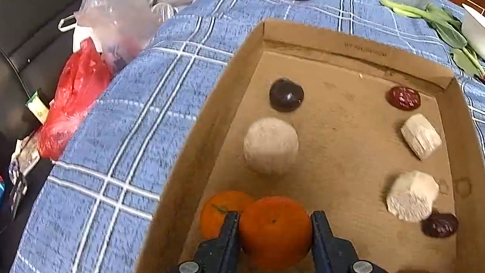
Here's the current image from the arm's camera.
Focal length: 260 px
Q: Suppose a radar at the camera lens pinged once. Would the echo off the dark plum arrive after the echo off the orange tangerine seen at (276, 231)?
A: yes
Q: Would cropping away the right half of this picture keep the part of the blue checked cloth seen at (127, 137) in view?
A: yes
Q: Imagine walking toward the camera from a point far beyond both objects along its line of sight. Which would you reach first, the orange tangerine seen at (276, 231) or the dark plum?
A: the dark plum
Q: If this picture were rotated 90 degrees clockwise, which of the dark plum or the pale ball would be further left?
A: the pale ball
